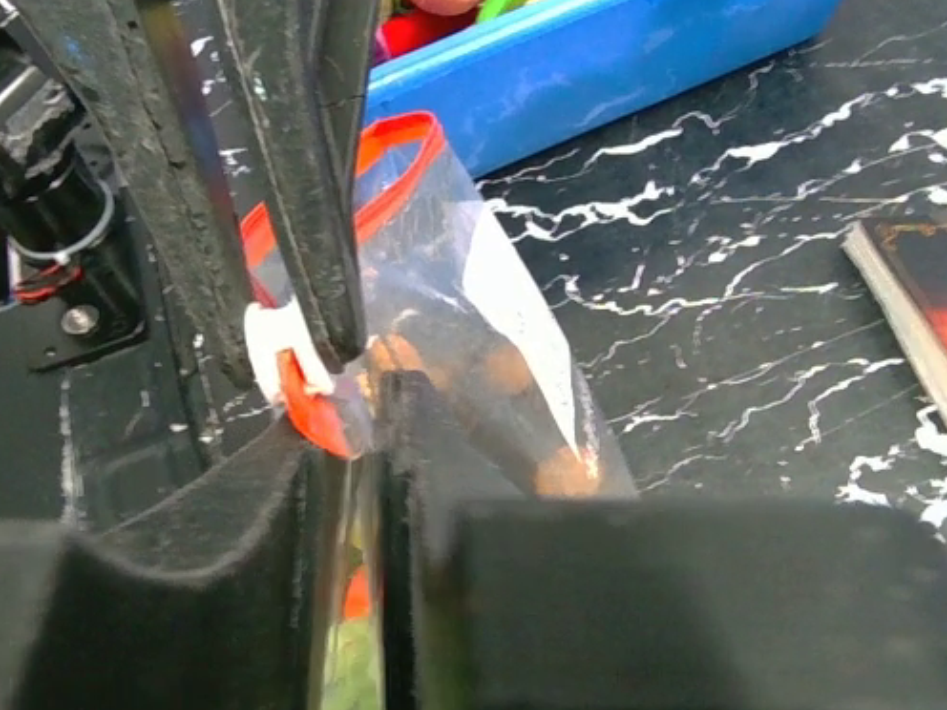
Is the red pepper located at (415, 23) within a radius of 20 cm around the gripper fingertips? Answer yes or no.
No
